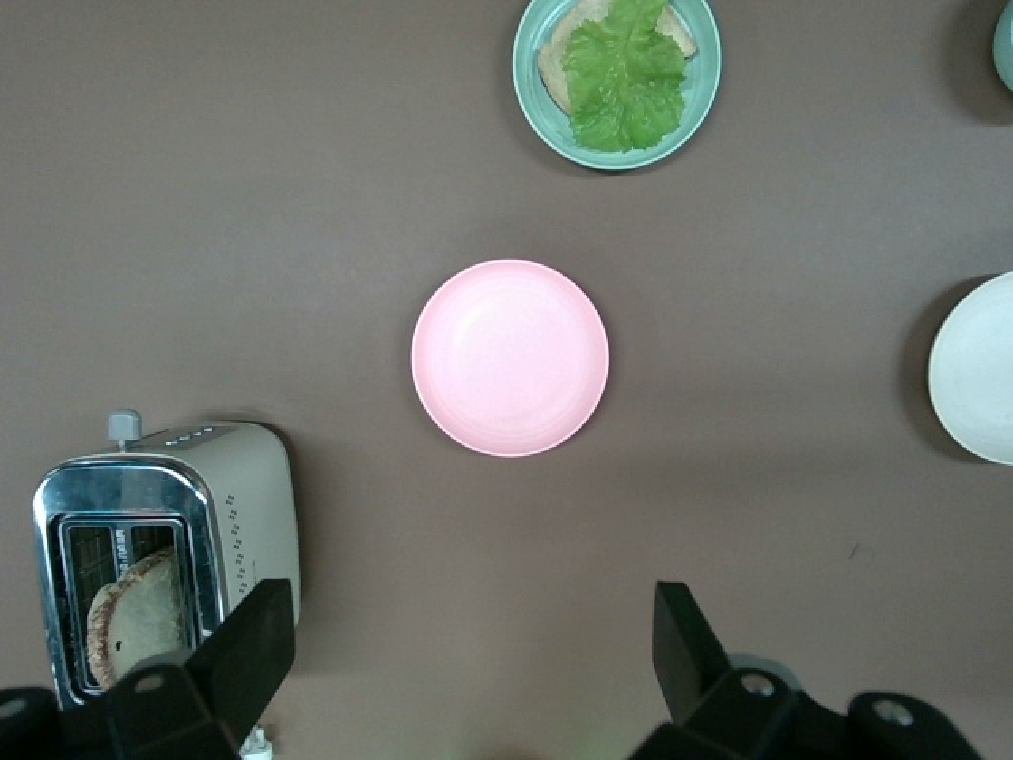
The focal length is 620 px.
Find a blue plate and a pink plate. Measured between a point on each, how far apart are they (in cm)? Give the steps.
Blue plate: at (705, 78), depth ≈ 59.1 cm
Pink plate: at (508, 344), depth ≈ 64.1 cm
Offset across the image ≈ 31.8 cm
Depth offset = 64.1 - 59.1 = 5.0 cm
Total distance = √(offset across the image² + depth offset²) = √(31.8² + 5.0²) = 32.2 cm
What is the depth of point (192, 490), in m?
0.50
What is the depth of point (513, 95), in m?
0.61
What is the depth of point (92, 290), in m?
0.65
